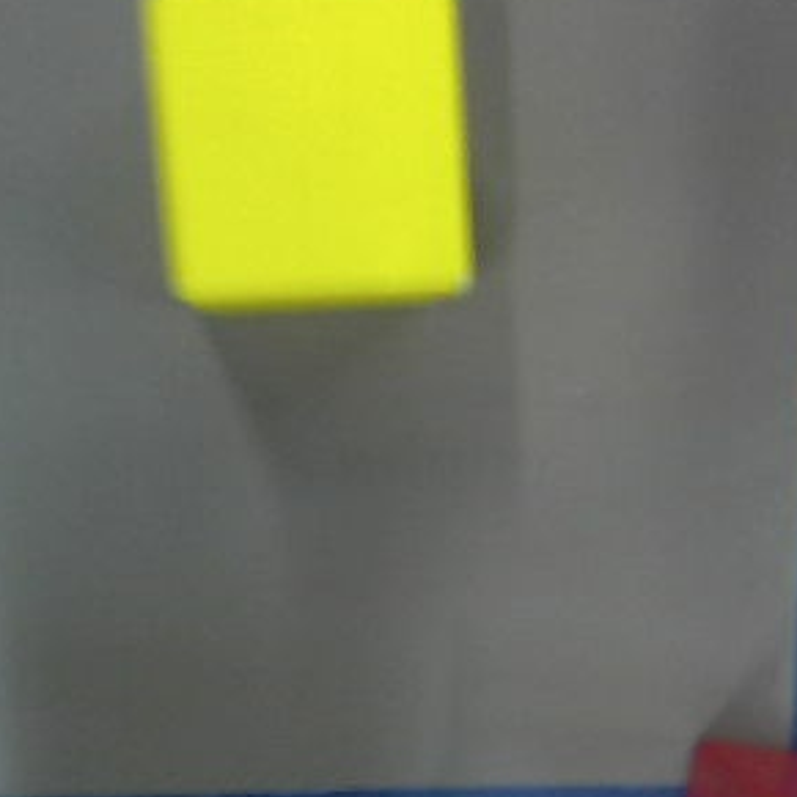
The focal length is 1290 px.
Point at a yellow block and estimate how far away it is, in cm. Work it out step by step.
Location: (309, 94)
Edges: (158, 149), (463, 133)
Apparent span = sqrt((463 - 158)^2 + (149 - 133)^2) = 305 px
Real span ≈ 5.5 cm
Depth = focal length * real span / apparent span = 1290 * 5.5 / 305 = 23.3 cm
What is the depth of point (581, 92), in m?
0.279
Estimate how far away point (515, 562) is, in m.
0.302
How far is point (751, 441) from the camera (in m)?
0.300
